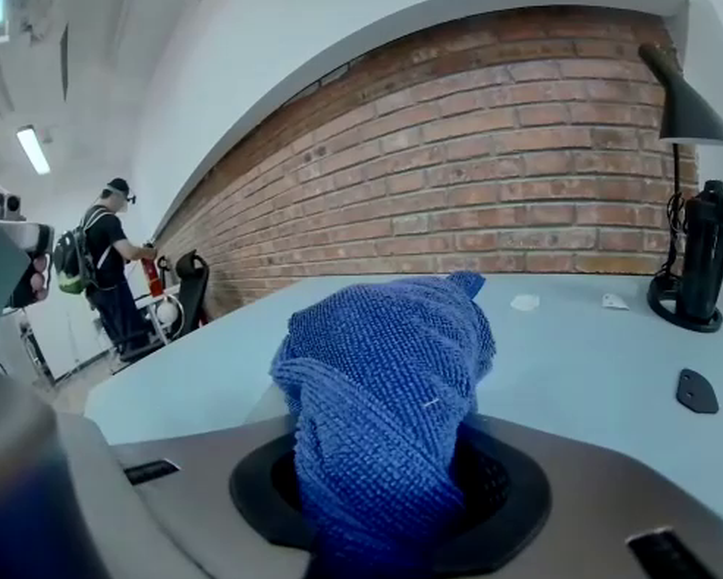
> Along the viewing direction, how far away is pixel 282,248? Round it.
38 in.
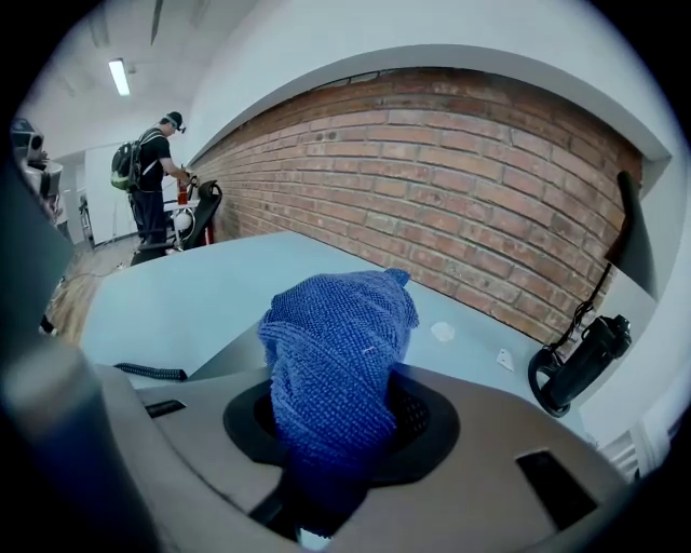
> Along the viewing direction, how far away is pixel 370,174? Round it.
19 in.
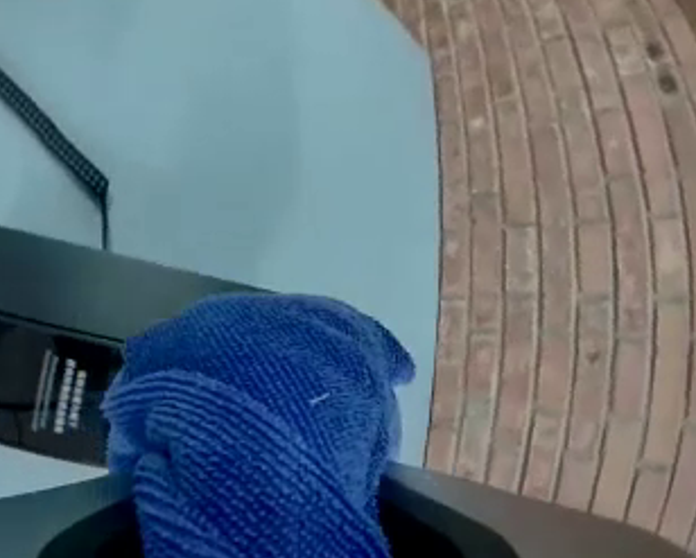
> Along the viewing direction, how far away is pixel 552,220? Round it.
21 in.
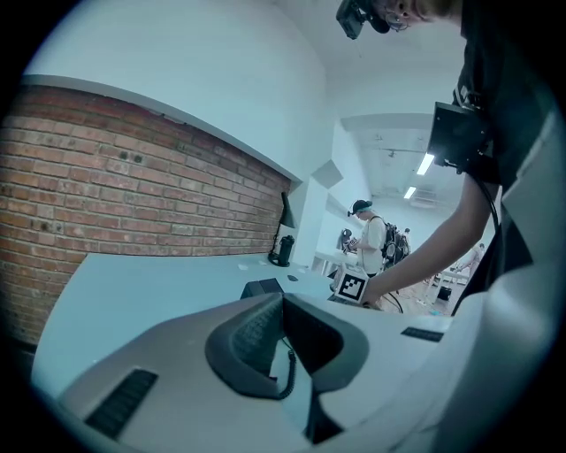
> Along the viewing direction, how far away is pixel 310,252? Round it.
52 in.
